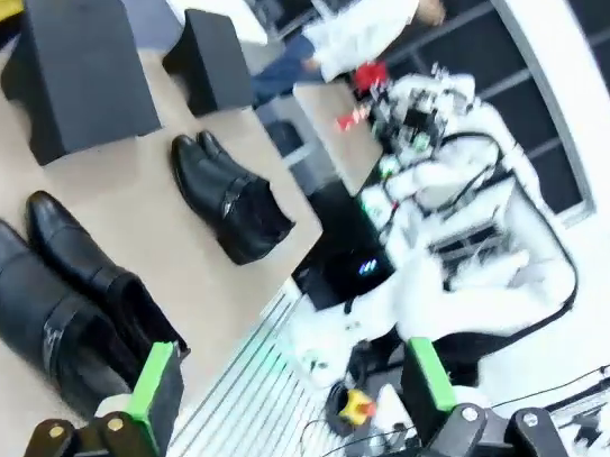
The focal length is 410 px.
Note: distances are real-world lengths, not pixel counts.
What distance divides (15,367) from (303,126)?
179.7 centimetres

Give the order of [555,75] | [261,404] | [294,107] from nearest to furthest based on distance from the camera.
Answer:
[261,404]
[294,107]
[555,75]

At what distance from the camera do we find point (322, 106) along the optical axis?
202.1 cm

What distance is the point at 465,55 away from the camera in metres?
3.376

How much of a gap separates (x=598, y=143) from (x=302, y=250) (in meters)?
3.308

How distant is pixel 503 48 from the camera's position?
10.520 feet

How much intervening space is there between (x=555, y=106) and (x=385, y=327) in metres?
3.184

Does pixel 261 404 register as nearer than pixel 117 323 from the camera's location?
No

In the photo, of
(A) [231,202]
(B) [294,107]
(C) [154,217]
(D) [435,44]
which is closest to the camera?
(C) [154,217]

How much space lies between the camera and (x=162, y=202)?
64.7 centimetres

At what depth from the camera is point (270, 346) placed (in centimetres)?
94.7

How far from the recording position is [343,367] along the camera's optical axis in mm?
1013

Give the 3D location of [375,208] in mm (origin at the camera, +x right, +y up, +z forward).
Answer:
(359, 103, 2045)

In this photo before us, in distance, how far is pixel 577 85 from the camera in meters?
2.798

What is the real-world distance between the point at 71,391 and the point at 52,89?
36.3cm

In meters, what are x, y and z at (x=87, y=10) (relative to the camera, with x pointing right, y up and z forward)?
(-0.325, 0.331, 0.490)

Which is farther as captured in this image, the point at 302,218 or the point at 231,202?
the point at 302,218

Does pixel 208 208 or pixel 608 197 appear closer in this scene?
pixel 208 208

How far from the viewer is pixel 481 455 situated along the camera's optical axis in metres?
0.092

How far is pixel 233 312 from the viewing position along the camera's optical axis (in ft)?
2.241

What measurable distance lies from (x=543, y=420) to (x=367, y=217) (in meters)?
1.861

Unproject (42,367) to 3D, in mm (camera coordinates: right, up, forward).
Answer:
(-264, -139, 333)

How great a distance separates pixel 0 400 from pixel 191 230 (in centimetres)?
43.1
